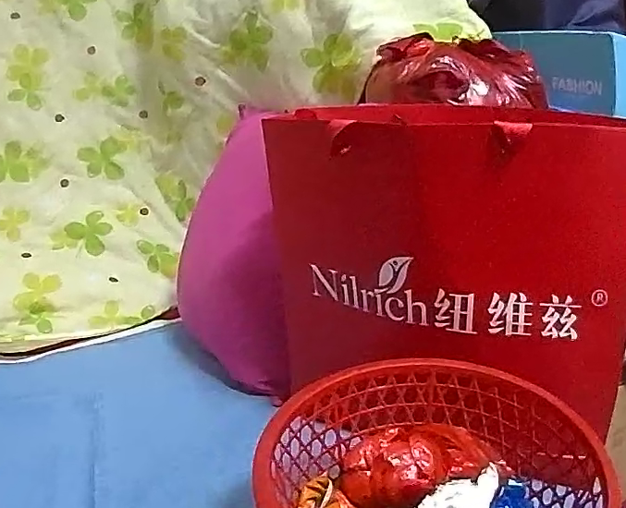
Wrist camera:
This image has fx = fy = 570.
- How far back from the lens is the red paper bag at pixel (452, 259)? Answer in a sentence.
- In camera coordinates, the red paper bag at pixel (452, 259) has a depth of 44.2 centimeters.
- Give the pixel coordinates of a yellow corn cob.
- I don't see a yellow corn cob.
